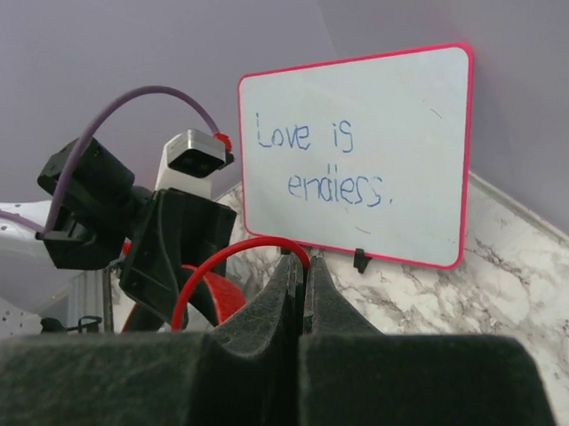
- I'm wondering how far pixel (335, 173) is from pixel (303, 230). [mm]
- ~121 millimetres
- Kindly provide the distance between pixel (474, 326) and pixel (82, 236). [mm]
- My estimate is 483 millimetres.
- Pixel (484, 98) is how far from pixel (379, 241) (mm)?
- roughly 251 millimetres
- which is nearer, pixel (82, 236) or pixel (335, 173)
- Pixel (82, 236) is nearer the lens.
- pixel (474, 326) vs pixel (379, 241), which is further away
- The farther one is pixel (379, 241).
